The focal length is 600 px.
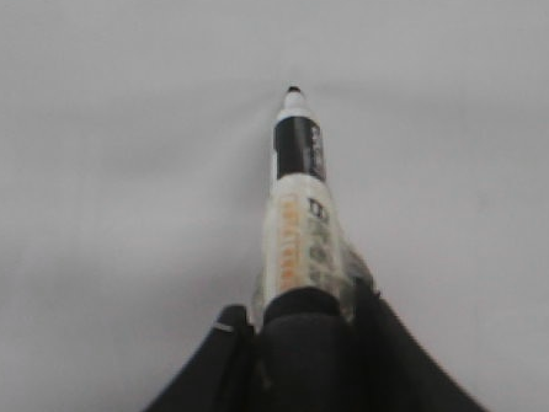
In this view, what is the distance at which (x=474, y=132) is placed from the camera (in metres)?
0.207

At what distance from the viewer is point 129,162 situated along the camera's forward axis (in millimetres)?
219

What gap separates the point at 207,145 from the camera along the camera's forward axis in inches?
8.42

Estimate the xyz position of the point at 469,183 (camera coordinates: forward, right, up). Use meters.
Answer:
(0.217, 0.070, 0.008)

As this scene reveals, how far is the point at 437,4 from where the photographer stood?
0.611 feet

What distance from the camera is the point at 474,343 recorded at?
25.4cm

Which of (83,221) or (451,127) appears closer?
(451,127)

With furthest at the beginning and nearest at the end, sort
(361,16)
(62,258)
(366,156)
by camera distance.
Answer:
(62,258), (366,156), (361,16)

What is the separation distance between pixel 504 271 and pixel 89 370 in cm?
17.9

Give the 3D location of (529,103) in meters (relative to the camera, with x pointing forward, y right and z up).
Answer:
(0.201, 0.086, 0.034)

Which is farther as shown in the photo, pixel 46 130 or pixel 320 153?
pixel 46 130

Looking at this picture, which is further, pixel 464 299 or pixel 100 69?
pixel 464 299

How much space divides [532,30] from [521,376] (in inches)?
5.95

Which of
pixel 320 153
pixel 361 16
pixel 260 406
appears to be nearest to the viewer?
pixel 260 406

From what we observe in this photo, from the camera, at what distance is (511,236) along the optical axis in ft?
0.744

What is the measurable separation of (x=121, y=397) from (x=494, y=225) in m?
0.177

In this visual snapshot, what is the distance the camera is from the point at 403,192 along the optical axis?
0.220 meters

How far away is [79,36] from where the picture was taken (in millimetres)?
196

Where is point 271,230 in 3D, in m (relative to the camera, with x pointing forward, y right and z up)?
(0.125, -0.001, -0.005)

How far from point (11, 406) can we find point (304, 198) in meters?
0.217

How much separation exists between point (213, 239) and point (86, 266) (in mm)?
52

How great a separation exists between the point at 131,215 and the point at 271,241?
120 millimetres

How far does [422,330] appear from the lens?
25.2 centimetres
